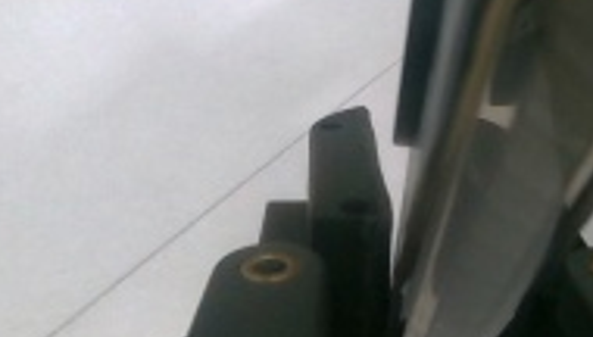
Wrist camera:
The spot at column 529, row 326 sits 8.6 cm from the camera.
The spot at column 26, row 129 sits 21.0 cm from the camera.
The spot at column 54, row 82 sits 22.1 cm from the camera.
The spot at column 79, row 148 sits 21.2 cm from the camera.
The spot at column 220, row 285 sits 7.8 cm from the camera.
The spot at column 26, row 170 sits 20.3 cm from the camera.
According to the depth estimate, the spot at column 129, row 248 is 20.0 cm from the camera.
